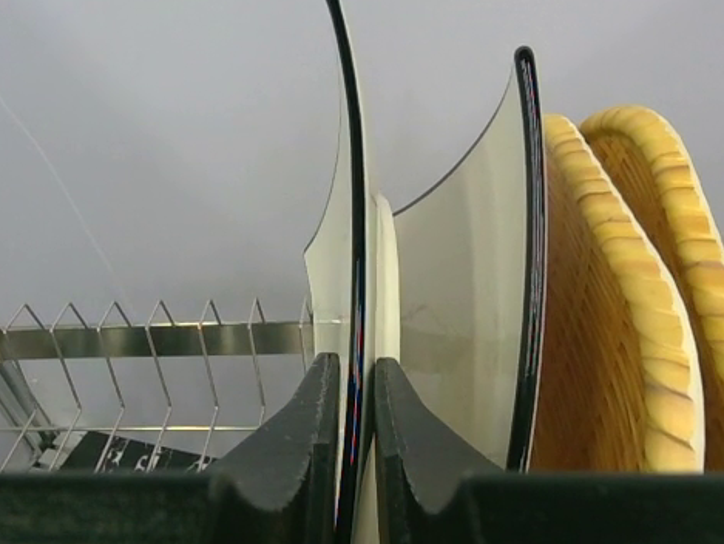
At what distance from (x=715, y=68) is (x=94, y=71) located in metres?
0.406

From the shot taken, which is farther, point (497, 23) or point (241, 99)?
point (241, 99)

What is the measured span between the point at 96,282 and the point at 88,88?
0.205 m

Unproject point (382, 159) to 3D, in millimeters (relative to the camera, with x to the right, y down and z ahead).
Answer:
(14, -78, 423)

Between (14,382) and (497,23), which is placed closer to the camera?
(497,23)

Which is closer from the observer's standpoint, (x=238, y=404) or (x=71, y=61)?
(x=71, y=61)

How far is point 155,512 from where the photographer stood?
0.106 ft

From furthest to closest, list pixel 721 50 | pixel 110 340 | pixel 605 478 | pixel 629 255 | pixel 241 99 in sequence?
pixel 241 99 > pixel 110 340 > pixel 721 50 > pixel 629 255 > pixel 605 478

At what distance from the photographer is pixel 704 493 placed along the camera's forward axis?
33mm

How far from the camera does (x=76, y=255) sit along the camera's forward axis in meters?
0.570

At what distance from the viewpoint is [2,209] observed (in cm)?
56.0

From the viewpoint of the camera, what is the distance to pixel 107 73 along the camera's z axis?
0.441 metres

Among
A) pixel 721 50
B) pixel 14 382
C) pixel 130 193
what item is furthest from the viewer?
pixel 14 382

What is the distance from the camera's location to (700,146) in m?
0.361

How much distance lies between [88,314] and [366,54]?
413 millimetres

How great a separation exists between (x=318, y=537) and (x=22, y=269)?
628 mm

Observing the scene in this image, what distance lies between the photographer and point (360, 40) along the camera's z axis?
378 mm

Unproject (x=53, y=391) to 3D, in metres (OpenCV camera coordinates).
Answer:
(-0.387, 0.150, 0.749)

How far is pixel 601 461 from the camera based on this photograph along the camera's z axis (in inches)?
6.26

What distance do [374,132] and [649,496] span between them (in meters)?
0.395

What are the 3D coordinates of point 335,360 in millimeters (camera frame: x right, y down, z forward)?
(-6, 21, 141)

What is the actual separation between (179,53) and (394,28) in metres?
0.151

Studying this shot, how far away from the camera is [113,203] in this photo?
0.516 metres
